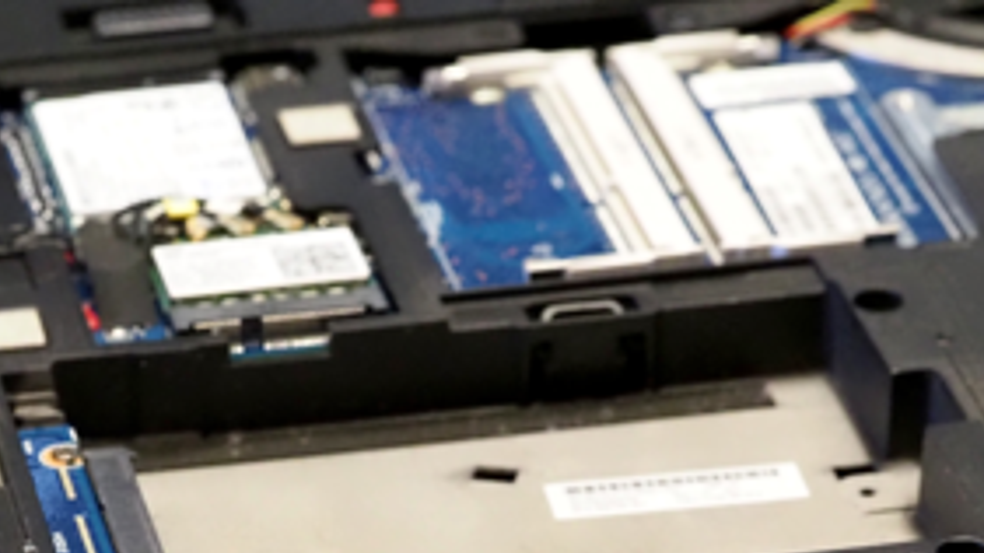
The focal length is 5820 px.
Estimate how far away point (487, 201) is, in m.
0.864
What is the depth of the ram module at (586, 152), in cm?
85.9
